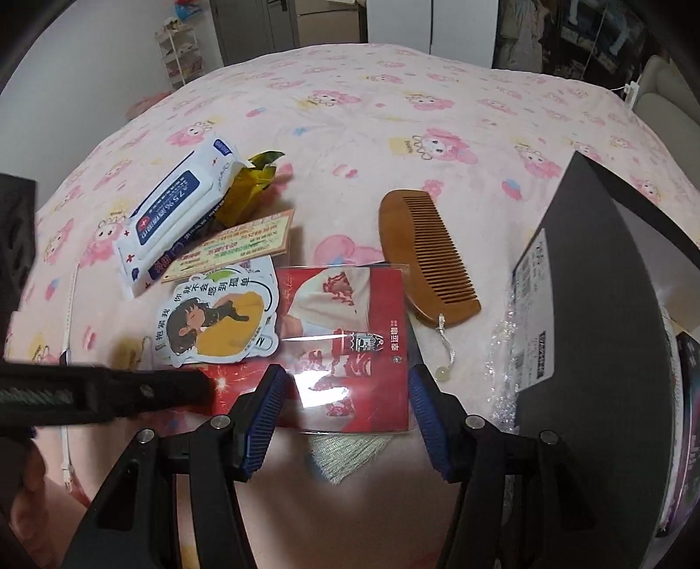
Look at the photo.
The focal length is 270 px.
how much further is the spot at pixel (426, 135) than the red packet at pixel (350, 345) from the cam
=> 0.138 m
Are the camera and the spot at pixel (242, 233) separated by more than 0.4 m?
=> No
So is the spot at pixel (397, 376) further from the camera than 0.15 m, would you say?
=> No
how far is it the spot at pixel (439, 127) to the red packet at pixel (350, 345)
=> 0.306 m
Estimate the distance that separates the spot at pixel (397, 333) and the spot at pixel (397, 376).
=> 0.021 m
What is the Euclidean distance between the spot at pixel (242, 233) and the spot at pixel (509, 429)?
=> 0.216 m
